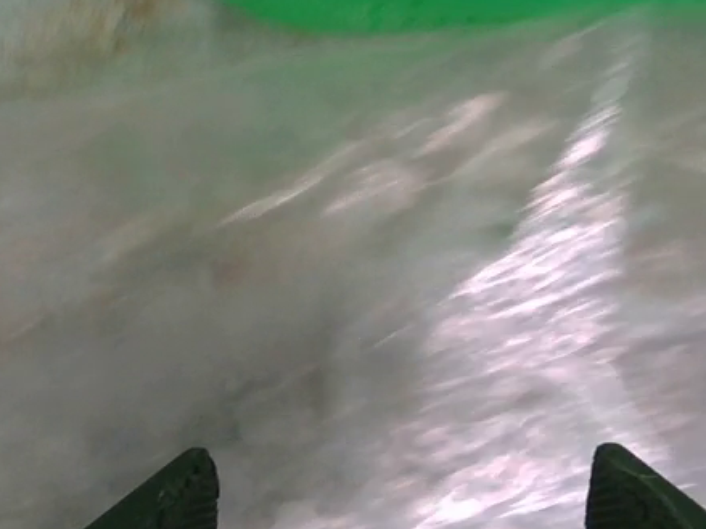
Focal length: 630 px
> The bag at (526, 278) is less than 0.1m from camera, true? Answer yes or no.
No
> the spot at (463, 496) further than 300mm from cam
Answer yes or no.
No
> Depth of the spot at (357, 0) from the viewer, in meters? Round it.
0.15m
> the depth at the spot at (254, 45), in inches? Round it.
6in
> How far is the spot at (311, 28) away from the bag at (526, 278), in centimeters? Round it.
8cm
